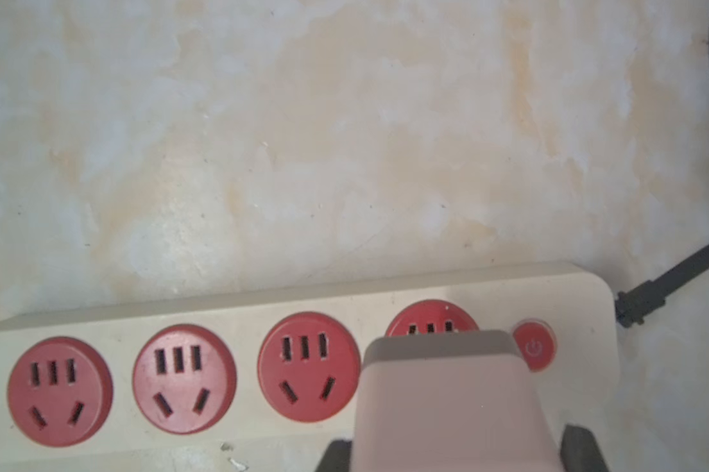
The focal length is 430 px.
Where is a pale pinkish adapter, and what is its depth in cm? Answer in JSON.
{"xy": [454, 456], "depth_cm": 7.4}
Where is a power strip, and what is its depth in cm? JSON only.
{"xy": [531, 301], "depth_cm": 16.2}
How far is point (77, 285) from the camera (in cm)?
18.9
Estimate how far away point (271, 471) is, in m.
0.19
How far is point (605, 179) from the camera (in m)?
0.18
